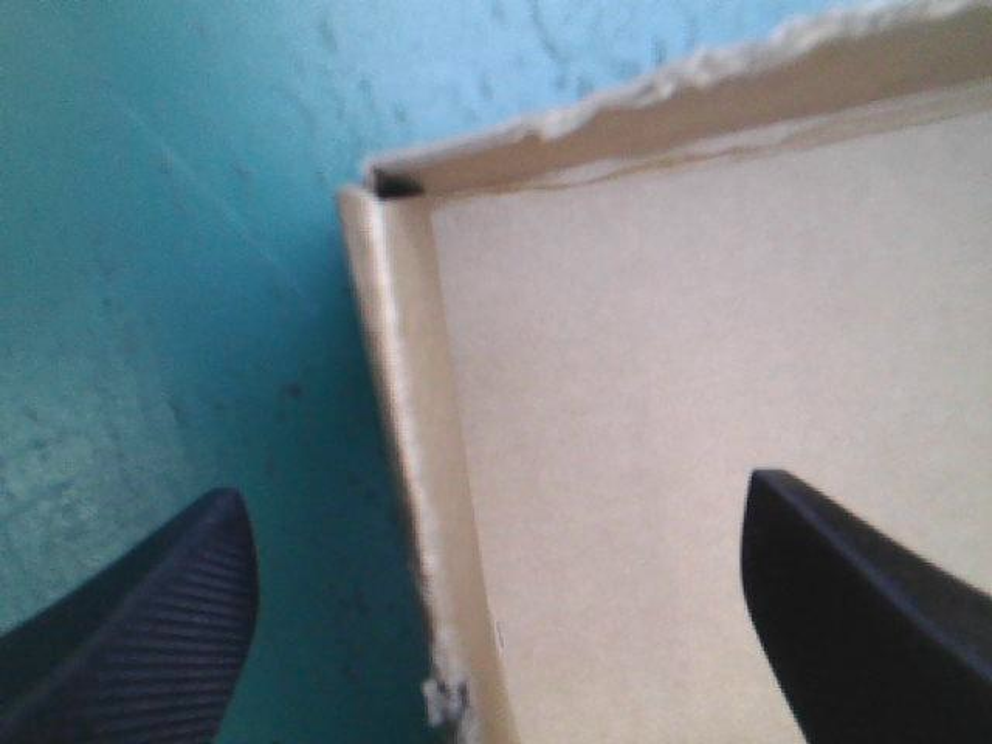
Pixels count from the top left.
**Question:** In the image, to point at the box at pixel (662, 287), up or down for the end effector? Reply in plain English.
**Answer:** As shown by the wrist cam, the gripper reaches the box at pixel (662, 287) in aim by moving up.

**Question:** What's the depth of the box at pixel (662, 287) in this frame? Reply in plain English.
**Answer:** From the look of it, the box at pixel (662, 287) is 19.4 centimeters from the camera.

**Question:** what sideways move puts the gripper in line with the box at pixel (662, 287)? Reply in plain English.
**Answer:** Relative to the jaws, the side-to-side position of the box at pixel (662, 287) is 4.3 centimeters right.

